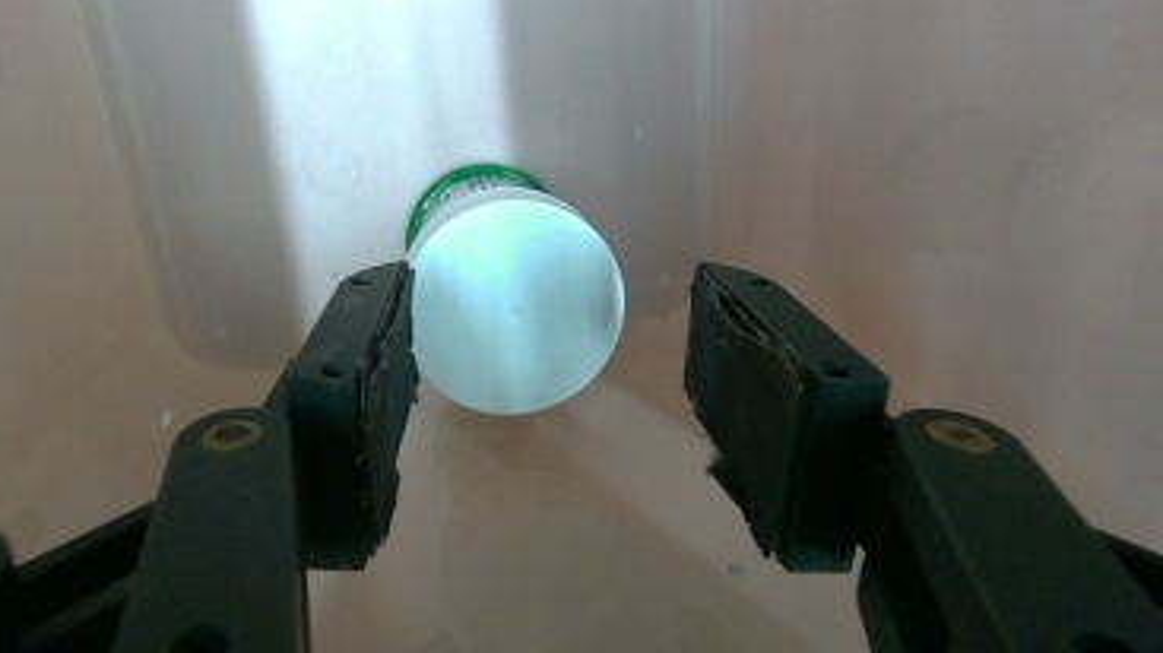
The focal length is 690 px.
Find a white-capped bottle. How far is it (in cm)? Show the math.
Position in the image: (521, 302)
Edge pixels: (413, 294), (621, 280)
Span in the image = √((621 - 413)² + (294 - 280)²) = 208 px
Physical span ≈ 2.9 cm
Distance = focal length · physical span / span in the image = 690 · 2.9 / 208 = 9.6 cm
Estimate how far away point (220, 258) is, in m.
0.169
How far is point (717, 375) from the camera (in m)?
0.090
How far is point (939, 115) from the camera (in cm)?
17.7
